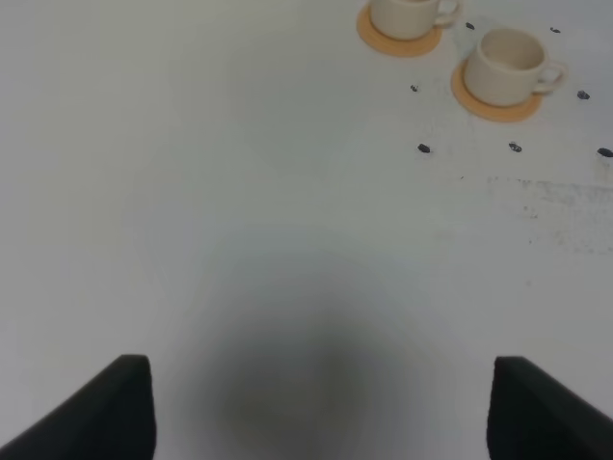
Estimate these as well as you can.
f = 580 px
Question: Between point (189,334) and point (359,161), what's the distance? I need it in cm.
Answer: About 17.1 centimetres.

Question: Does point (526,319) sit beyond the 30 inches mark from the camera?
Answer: No.

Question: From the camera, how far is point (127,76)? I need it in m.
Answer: That's 0.450 metres.

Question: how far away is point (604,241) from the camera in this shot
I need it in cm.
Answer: It's roughly 38.3 centimetres from the lens.

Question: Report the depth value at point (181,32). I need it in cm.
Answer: It's 48.6 centimetres away.

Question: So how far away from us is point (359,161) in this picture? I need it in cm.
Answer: It's 41.3 centimetres away.

